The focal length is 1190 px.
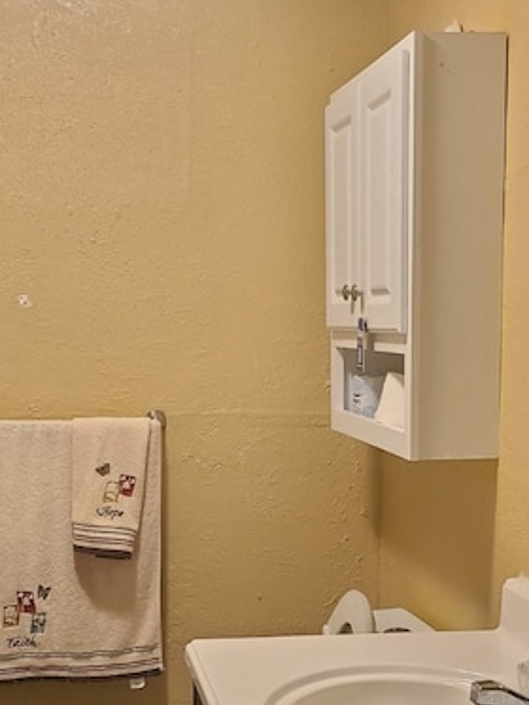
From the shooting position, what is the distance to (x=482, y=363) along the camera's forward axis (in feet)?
6.80

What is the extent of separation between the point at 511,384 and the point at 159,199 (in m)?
1.02

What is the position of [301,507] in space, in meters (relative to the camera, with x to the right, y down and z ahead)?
(0.09, 0.37, 2.80)

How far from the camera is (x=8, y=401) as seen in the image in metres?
2.66

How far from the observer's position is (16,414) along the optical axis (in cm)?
267

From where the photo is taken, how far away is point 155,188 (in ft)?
8.91

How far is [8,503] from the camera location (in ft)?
8.54

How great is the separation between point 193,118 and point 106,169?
0.23 metres

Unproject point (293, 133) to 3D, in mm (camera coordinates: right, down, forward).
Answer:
(62, -494, 2780)

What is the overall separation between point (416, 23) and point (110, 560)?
1323 millimetres

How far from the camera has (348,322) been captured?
2387mm

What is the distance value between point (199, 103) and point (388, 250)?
810mm

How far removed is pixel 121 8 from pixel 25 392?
88 centimetres

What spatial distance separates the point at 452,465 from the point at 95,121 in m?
1.10

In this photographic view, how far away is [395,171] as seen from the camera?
208 cm

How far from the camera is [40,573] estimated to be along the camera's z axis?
2619 millimetres

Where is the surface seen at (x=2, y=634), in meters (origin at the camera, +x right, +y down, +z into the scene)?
(-0.59, 0.63, 2.60)

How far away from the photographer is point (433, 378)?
205cm

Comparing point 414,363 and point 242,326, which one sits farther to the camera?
point 242,326

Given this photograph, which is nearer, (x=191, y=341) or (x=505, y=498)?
(x=505, y=498)

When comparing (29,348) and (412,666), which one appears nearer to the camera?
(412,666)
